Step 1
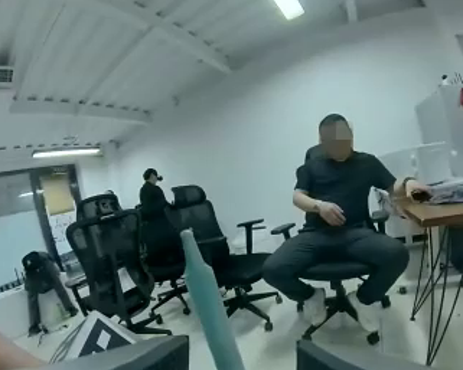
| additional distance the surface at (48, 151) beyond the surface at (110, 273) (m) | 1.7 |
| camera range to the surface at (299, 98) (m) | 2.5 |
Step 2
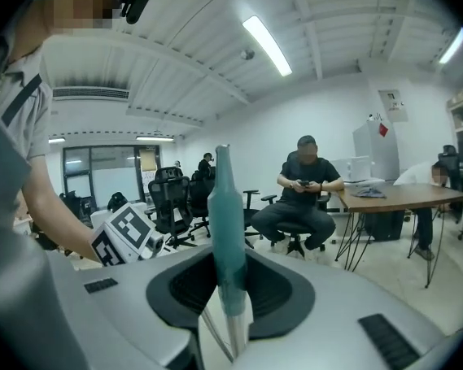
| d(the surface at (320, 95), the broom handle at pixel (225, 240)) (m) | 2.9 |
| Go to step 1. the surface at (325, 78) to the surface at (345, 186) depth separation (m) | 1.2 |
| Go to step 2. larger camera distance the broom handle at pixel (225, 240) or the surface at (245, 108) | surface at (245, 108) |
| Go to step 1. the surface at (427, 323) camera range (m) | 0.8 |
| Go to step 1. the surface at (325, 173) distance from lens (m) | 1.2 |
